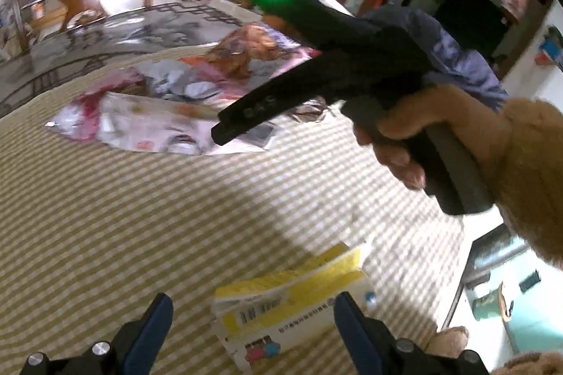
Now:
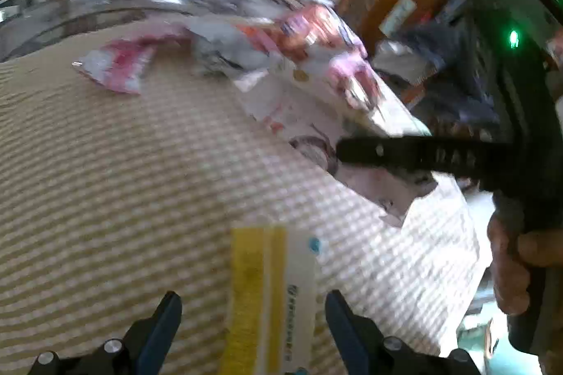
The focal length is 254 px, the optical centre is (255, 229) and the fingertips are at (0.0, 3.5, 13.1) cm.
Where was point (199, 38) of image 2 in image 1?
[150, 79]
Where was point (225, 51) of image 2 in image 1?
[175, 87]
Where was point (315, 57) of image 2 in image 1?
[258, 72]
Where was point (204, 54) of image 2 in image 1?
[158, 93]
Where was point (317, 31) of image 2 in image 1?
[254, 48]
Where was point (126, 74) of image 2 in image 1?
[93, 124]
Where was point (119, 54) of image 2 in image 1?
[85, 107]
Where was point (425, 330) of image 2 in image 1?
[414, 309]
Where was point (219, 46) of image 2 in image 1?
[168, 84]
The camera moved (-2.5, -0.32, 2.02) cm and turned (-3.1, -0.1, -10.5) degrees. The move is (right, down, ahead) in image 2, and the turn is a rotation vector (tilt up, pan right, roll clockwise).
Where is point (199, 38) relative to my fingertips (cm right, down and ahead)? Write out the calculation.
In image 1: (150, 79)
Lens distortion: too large to triangulate
Depth ≈ 19.2 cm
Right of the camera ≈ -5.5 cm
Down from the camera ≈ -18.7 cm
Offset = (right, down, depth) - fingertips = (-5.5, -18.7, 19.2) - (0.0, 3.5, 13.1) = (-5.5, -22.2, 6.1) cm
Between the fingers? no
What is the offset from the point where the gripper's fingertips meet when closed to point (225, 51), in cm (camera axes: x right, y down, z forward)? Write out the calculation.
In image 1: (175, 87)
Lens distortion: too large to triangulate
Depth ≈ 19.7 cm
Right of the camera ≈ -2.8 cm
Down from the camera ≈ -16.9 cm
Offset = (right, down, depth) - fingertips = (-2.8, -16.9, 19.7) - (0.0, 3.5, 13.1) = (-2.8, -20.4, 6.6) cm
Between the fingers? no
